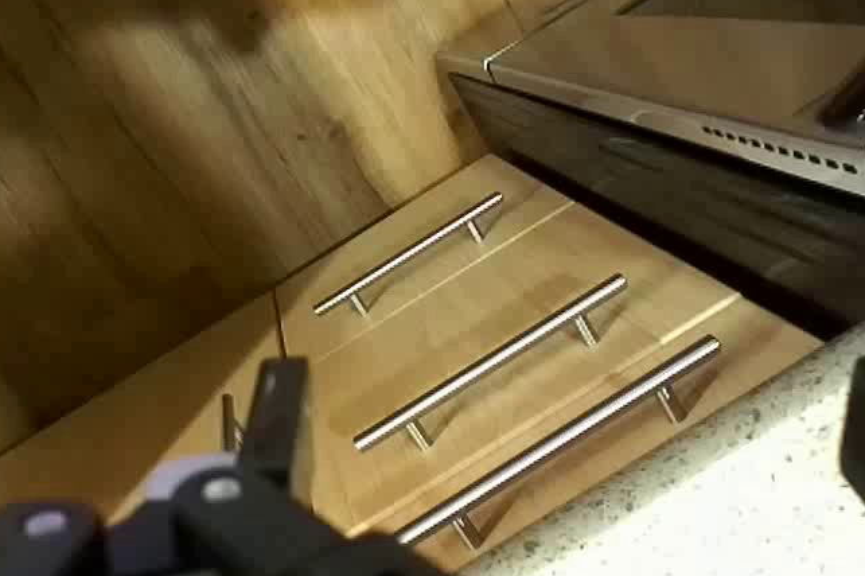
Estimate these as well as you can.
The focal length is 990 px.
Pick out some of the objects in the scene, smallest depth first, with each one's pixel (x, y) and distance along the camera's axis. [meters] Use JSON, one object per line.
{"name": "wooden drawer cabinet", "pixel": [575, 250], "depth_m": 0.787}
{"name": "wooden drawer cabinet", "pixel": [315, 322], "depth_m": 0.999}

